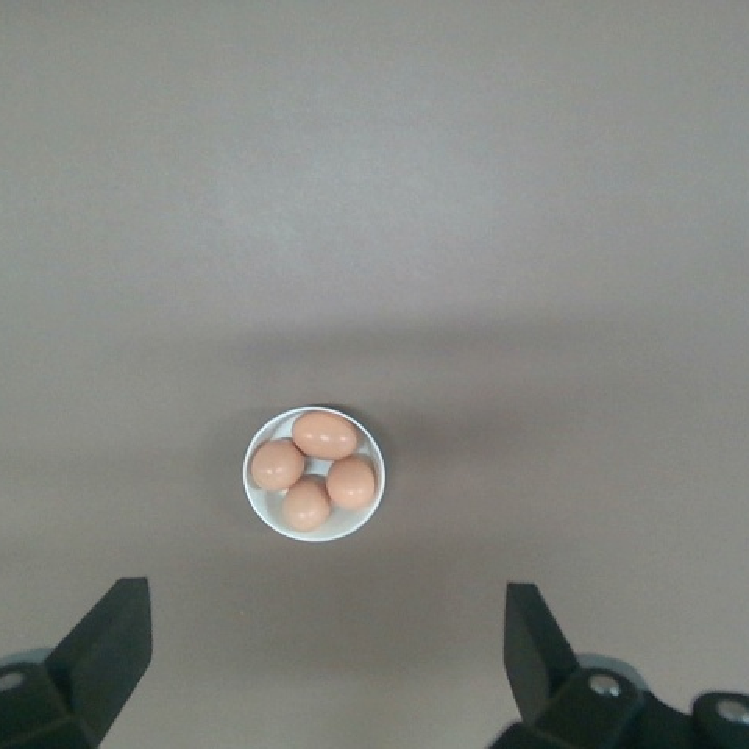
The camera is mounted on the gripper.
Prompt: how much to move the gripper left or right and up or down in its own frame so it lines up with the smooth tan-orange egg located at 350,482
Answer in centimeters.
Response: Left 0.6 cm, then down 6.9 cm.

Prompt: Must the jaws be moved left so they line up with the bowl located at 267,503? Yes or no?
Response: Yes.

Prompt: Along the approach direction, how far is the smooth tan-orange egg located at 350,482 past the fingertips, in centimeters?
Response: 33.9 cm.

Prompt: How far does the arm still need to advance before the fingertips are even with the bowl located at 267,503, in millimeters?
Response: 356 mm.

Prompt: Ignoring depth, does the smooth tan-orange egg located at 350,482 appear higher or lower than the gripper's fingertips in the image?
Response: Higher.

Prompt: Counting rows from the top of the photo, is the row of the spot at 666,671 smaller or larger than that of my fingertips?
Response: Larger.

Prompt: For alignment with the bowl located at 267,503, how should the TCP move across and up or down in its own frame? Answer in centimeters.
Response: Left 7.8 cm, then down 9.2 cm.

